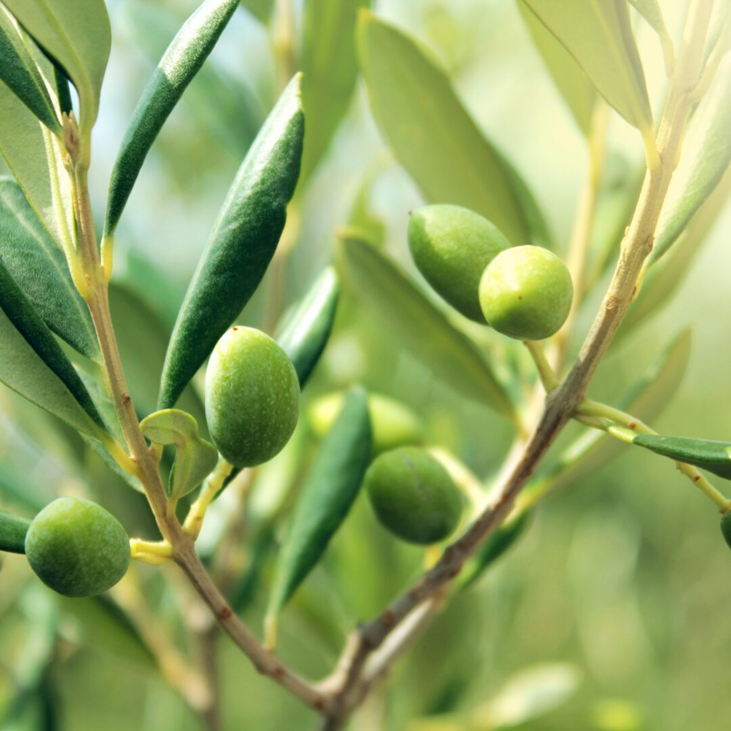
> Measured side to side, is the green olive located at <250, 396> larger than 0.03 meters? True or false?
false
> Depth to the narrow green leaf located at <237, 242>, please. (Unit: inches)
approx. 7.0 inches
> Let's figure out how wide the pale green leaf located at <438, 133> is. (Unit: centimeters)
approx. 1.5 centimeters
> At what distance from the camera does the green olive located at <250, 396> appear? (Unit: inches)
approx. 6.4 inches
